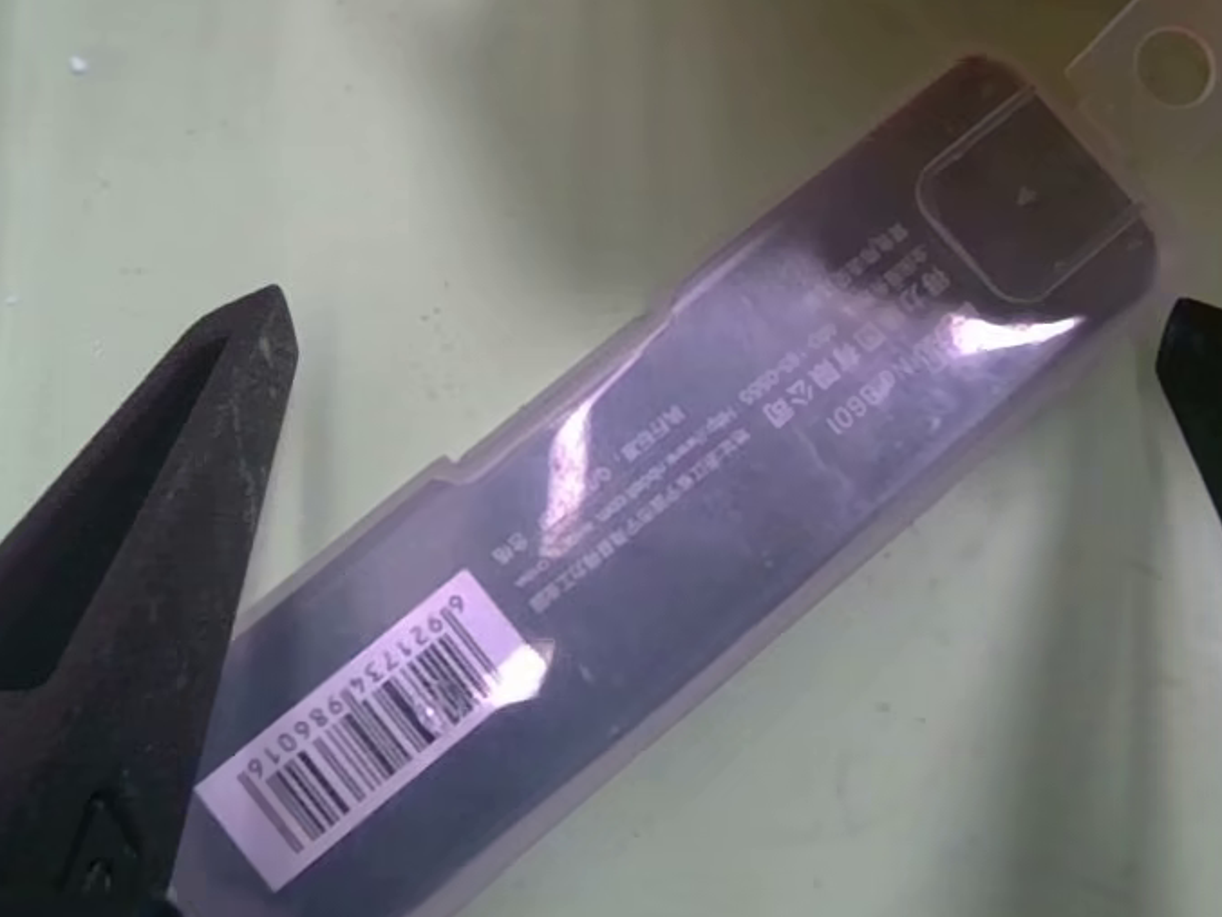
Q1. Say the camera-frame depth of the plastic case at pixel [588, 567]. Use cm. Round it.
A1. 12 centimetres

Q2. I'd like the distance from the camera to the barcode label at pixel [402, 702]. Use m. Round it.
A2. 0.12 metres

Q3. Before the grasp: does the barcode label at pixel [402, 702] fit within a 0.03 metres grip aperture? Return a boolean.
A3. true

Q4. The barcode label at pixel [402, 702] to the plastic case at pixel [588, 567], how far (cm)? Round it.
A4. 2 centimetres

